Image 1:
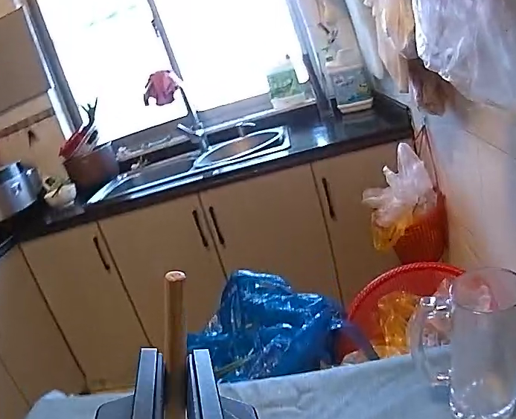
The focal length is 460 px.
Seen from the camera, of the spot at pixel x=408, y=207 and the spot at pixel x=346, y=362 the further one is the spot at pixel x=408, y=207.
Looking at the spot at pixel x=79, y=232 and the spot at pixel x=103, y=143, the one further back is the spot at pixel x=103, y=143.
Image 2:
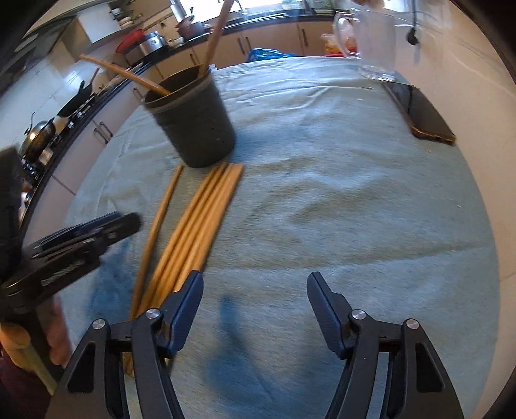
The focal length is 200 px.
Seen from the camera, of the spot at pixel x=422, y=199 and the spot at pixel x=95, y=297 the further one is the spot at pixel x=95, y=297.
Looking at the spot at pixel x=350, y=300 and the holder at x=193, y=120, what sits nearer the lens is the spot at pixel x=350, y=300.
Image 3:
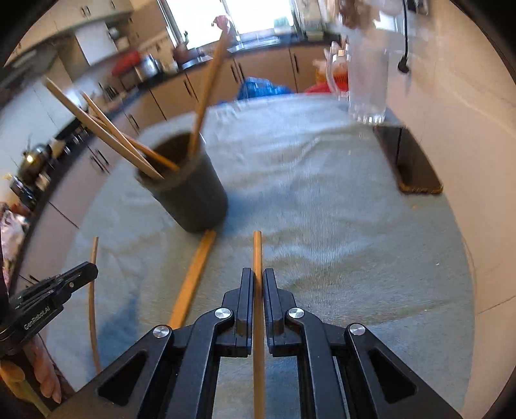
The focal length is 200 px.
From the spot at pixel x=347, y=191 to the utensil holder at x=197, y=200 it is 0.2m.
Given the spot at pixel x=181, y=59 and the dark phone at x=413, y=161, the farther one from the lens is the spot at pixel x=181, y=59.
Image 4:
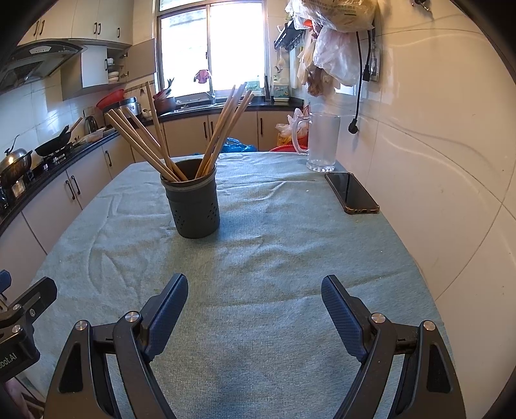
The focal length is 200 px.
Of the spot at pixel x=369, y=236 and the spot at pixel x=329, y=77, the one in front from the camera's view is the spot at pixel x=369, y=236.
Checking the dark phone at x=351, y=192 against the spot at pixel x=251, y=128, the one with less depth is the dark phone at x=351, y=192.
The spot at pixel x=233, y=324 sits 0.2m from the camera.
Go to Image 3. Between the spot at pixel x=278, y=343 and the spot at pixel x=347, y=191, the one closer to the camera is the spot at pixel x=278, y=343.
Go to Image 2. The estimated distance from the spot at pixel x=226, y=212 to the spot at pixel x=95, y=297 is 0.2m.
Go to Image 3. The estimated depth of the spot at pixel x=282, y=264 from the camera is 0.2m.
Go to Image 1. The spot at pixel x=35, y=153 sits 2.0m from the camera.
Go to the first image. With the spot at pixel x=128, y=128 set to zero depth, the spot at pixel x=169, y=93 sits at -0.3m.
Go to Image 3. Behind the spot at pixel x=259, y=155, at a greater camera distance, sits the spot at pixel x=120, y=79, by 0.7m.
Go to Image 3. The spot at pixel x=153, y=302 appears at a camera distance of 0.2m.
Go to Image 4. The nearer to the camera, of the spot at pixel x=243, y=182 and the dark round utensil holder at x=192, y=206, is the dark round utensil holder at x=192, y=206.
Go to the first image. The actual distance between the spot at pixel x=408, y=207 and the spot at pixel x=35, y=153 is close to 1.7m.
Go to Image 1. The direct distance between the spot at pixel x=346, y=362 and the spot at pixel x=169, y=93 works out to 1.3m.
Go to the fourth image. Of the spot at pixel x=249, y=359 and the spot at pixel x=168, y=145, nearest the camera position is the spot at pixel x=249, y=359.
